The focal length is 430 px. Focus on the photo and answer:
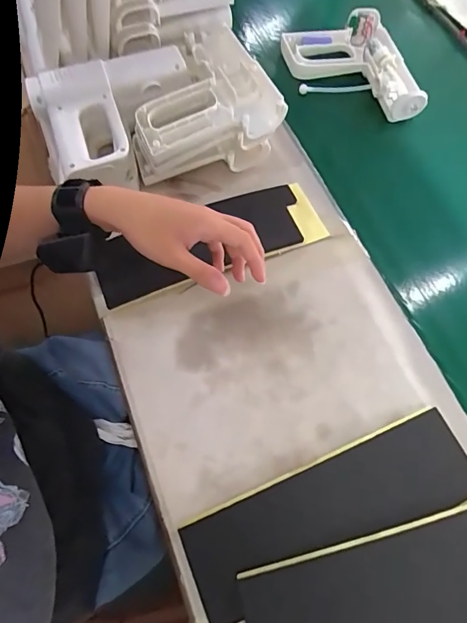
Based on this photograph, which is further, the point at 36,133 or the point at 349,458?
the point at 36,133

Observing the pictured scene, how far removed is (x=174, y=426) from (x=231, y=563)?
141 millimetres

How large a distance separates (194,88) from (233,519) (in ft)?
1.704

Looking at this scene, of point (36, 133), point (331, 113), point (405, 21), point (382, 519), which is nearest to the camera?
point (382, 519)

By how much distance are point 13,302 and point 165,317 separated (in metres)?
0.610

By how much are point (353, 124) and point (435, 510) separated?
609 mm

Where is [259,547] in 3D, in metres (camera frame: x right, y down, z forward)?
(0.024, 0.221, 0.404)

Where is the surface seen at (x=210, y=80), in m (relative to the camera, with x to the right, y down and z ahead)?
(-0.030, -0.301, 0.561)

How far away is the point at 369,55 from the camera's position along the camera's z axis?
28.26 inches

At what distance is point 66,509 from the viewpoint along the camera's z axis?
492mm

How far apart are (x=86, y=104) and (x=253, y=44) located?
38.4cm

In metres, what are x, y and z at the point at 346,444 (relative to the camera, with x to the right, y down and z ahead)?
(0.118, 0.138, 0.449)

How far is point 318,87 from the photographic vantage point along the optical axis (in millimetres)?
697

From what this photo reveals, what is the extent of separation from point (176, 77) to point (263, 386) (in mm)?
425

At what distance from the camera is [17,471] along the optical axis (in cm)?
44.6

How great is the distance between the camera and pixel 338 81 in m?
0.697

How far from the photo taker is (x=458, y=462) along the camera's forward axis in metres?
0.449

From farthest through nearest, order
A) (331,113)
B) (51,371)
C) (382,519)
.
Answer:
(331,113)
(51,371)
(382,519)

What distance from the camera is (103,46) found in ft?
1.985

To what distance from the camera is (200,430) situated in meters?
0.462

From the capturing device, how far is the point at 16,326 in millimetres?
976

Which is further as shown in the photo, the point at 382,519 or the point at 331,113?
the point at 331,113

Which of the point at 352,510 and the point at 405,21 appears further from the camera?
the point at 405,21
